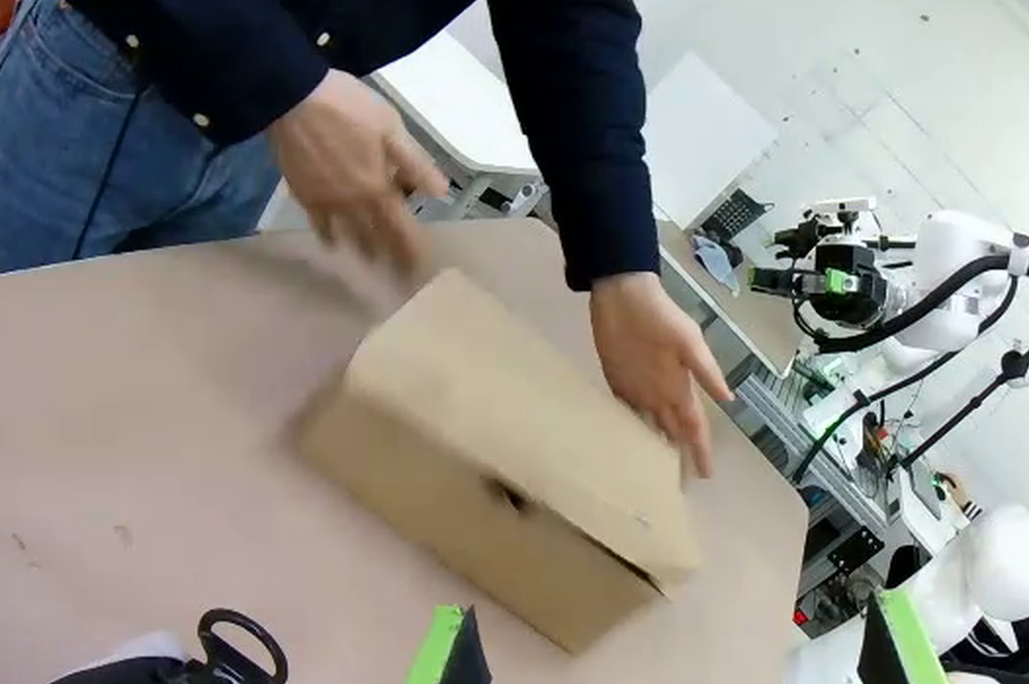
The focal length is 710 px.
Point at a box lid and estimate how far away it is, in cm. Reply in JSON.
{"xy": [452, 364], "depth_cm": 45.4}
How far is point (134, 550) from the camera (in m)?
0.28
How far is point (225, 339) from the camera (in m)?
0.42
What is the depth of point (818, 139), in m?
3.09
